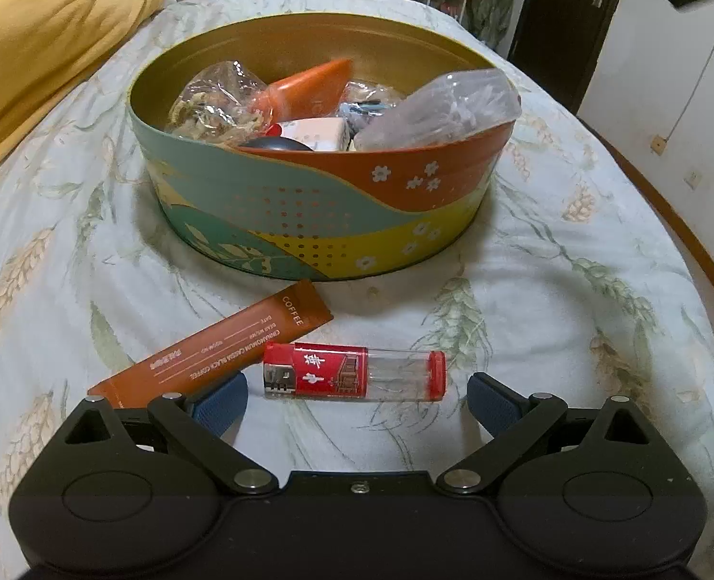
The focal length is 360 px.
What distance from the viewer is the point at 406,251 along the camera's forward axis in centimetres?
19.4

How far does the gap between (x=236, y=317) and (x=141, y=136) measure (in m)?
0.109

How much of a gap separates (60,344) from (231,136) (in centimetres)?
14.9

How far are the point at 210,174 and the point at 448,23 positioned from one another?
0.762 m

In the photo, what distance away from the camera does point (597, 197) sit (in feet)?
0.880

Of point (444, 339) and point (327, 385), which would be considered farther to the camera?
point (444, 339)

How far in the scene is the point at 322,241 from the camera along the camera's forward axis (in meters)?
0.170

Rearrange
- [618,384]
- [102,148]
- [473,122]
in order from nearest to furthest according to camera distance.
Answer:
1. [473,122]
2. [618,384]
3. [102,148]

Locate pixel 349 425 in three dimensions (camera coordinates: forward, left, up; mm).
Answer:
(146, 3, -59)

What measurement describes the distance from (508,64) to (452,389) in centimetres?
57.8

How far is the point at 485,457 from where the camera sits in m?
0.065

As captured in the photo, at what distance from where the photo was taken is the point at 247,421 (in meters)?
0.141

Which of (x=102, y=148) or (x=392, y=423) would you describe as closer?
(x=392, y=423)

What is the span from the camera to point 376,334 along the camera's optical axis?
6.97 inches

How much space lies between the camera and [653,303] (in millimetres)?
206

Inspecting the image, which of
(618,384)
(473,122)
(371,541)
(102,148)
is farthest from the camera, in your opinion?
(102,148)

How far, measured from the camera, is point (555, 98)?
1915 millimetres

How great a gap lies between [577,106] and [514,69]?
1925 millimetres

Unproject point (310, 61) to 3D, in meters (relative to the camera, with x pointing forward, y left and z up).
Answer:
(0.307, 0.048, 0.231)

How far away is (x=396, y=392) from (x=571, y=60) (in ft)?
8.411

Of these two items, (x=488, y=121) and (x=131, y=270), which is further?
(x=131, y=270)

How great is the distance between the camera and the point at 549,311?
0.191 meters

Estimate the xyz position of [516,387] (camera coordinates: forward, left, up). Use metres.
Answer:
(0.162, -0.080, -0.049)
